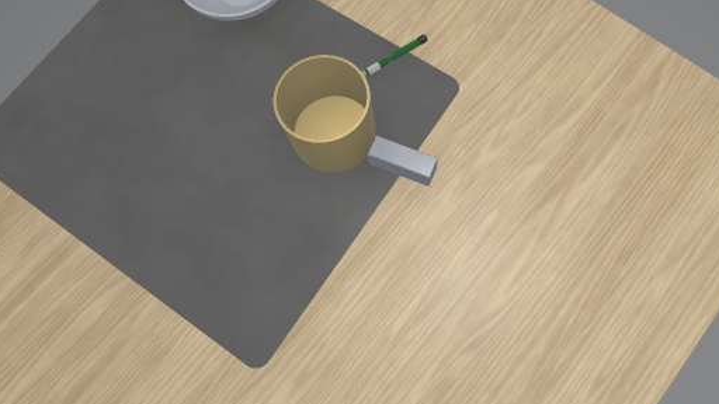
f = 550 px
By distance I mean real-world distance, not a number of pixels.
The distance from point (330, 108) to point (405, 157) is 4.0 inches.
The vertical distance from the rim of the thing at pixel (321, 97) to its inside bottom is 2.8 inches.
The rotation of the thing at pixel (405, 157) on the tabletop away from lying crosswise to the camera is 24°.
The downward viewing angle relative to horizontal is 72°.
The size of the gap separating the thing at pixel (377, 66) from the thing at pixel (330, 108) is 0.5 inches.
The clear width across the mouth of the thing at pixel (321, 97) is 3.1 inches.
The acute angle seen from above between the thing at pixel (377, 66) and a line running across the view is 32°.
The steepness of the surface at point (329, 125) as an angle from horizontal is 0°.
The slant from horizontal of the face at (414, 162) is 1°.
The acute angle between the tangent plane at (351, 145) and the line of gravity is 0°.
